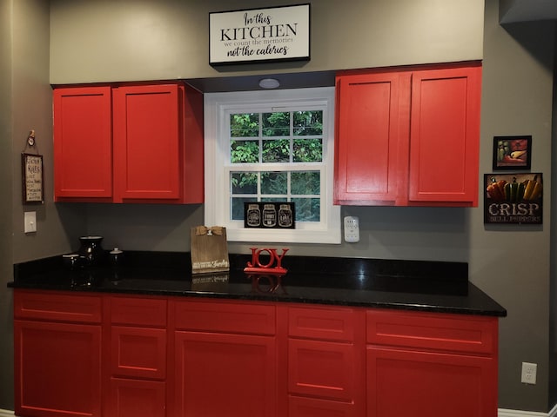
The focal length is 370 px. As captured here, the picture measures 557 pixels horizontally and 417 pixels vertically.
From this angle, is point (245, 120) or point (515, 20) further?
point (245, 120)

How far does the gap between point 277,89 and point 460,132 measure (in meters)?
1.18

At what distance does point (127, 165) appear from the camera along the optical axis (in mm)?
2328

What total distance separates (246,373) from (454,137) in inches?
66.1

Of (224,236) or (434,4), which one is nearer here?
(434,4)

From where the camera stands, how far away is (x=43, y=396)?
215cm

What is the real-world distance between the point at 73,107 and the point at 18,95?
0.29m

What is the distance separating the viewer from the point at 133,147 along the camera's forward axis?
2314 mm

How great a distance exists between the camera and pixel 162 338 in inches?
79.2

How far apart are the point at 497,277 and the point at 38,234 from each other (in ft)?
9.35

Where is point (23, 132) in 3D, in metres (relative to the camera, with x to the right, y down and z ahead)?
(-1.53, -0.46, 2.21)

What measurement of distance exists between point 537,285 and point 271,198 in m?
1.73

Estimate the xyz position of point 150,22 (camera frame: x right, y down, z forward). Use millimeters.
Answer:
(-778, -1139, 2254)

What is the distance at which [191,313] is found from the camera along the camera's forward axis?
198 cm

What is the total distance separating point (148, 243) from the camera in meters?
2.69

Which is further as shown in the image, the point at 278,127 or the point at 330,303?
the point at 278,127

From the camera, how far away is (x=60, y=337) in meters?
2.12

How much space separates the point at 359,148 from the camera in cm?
209

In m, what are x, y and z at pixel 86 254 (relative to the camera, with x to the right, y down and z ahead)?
(-1.31, 0.32, 2.53)

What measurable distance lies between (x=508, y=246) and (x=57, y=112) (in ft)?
9.59

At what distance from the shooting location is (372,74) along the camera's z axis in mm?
2066
